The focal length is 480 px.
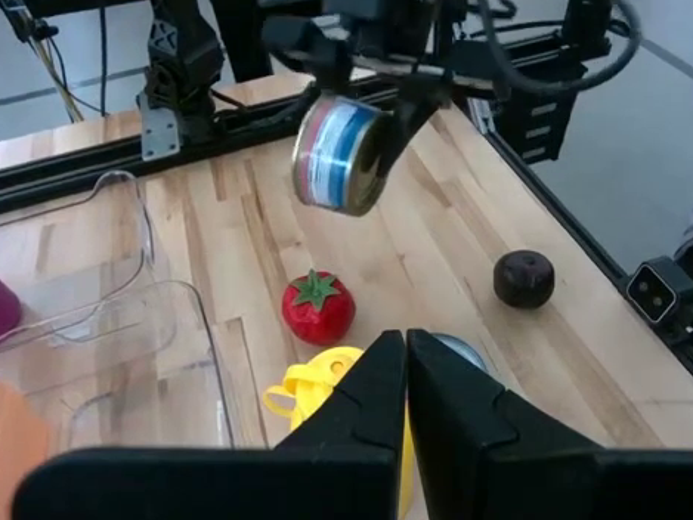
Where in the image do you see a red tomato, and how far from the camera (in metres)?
(316, 306), 0.416 metres

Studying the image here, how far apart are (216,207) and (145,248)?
9.7cm

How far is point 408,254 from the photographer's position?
52.1cm

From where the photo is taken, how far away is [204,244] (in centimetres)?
56.2

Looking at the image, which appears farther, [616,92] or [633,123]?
[616,92]

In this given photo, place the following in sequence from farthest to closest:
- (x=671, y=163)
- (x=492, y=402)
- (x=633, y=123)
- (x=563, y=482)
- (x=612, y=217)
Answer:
1. (x=633, y=123)
2. (x=671, y=163)
3. (x=612, y=217)
4. (x=492, y=402)
5. (x=563, y=482)

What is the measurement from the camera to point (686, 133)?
180.6cm

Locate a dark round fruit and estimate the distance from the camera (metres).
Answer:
[525,278], 0.429 metres

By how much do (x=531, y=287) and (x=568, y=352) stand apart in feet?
0.224

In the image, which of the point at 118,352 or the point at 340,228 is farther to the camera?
the point at 340,228

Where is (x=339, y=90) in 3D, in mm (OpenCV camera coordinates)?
(-5, -129, 366)

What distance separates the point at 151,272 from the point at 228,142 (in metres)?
0.221

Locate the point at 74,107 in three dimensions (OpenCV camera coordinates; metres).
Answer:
(-0.622, -0.350, 1.109)

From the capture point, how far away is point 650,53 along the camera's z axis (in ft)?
7.270

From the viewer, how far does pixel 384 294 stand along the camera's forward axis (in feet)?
1.606

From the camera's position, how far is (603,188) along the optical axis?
1650mm

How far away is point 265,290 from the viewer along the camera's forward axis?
1.668ft

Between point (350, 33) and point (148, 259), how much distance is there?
34.9cm

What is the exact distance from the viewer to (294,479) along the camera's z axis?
1.39 inches
